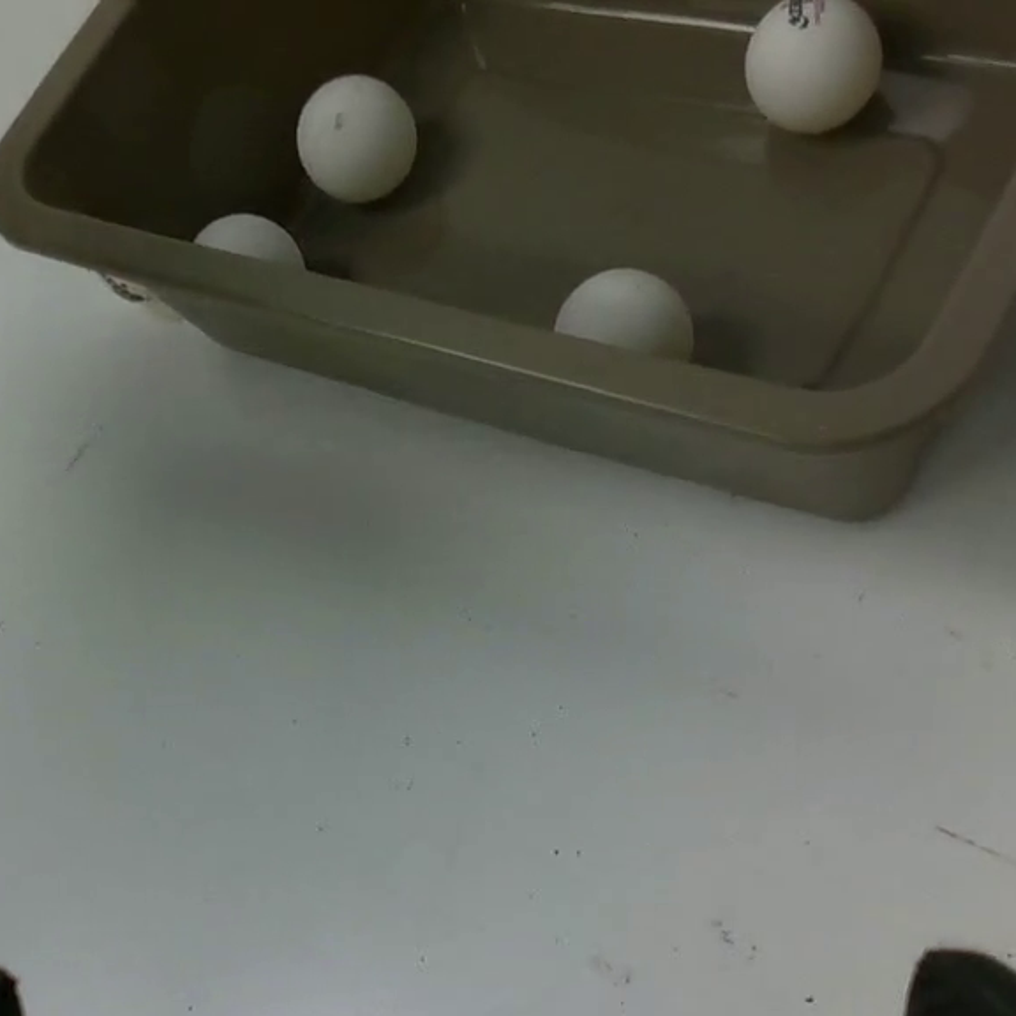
### The table tennis ball seen at (351,134): how wide, in cm? No need to be exact. Tell me briefly.
The estimated width of the table tennis ball seen at (351,134) is 4 cm.

